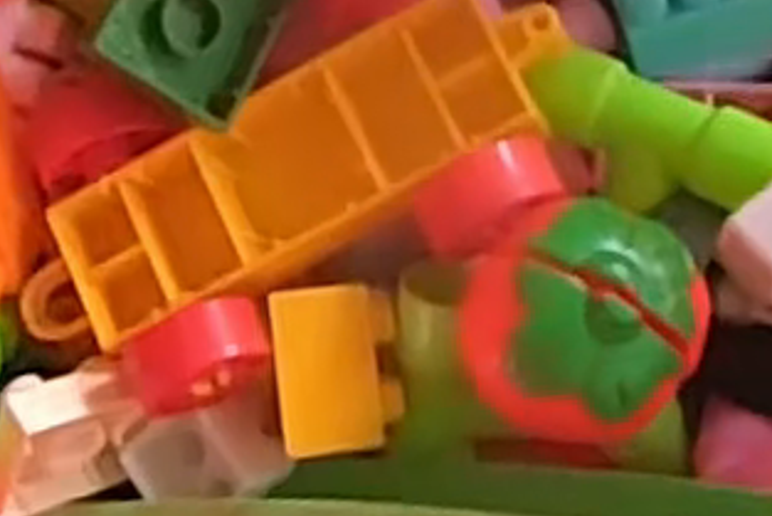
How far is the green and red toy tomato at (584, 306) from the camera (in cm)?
31.0
